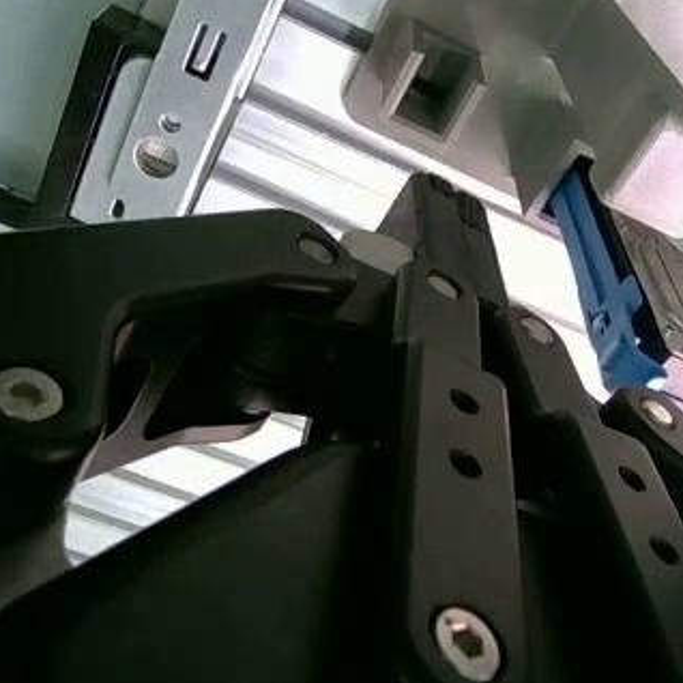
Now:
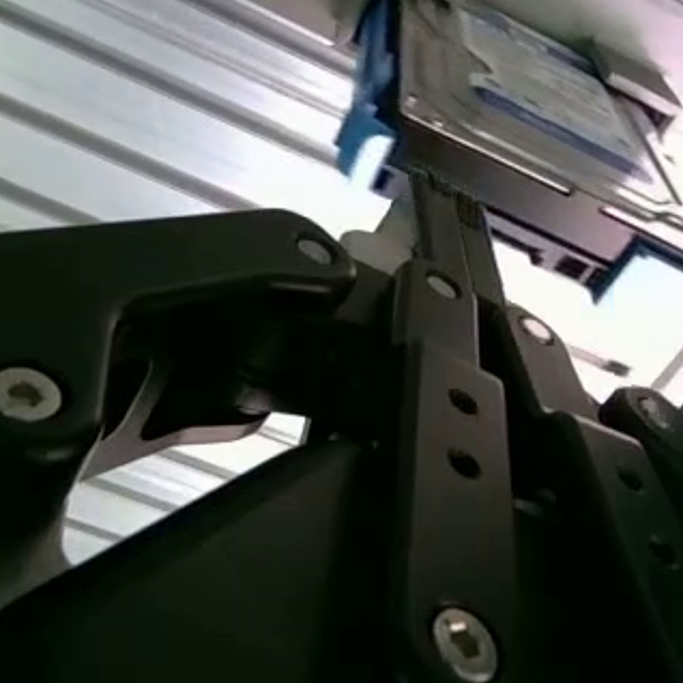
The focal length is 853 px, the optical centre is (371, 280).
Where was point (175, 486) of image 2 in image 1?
hidden
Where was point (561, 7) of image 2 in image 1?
out of view
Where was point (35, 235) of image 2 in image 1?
on the gripper
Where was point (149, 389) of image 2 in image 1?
on the gripper
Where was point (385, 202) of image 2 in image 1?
hidden
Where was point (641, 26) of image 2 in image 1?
out of view
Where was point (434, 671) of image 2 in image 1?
on the gripper
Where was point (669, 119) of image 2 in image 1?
out of view
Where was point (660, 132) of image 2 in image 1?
out of view
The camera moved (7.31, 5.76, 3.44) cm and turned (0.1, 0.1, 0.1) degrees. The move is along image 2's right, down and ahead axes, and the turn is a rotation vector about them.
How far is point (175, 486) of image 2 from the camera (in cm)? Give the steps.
Match in image 1: hidden, so can't triangulate
Depth by eye ~ 47.9 cm
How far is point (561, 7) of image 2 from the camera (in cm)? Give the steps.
Match in image 1: out of view, so can't triangulate
Depth by eye ~ 32.5 cm
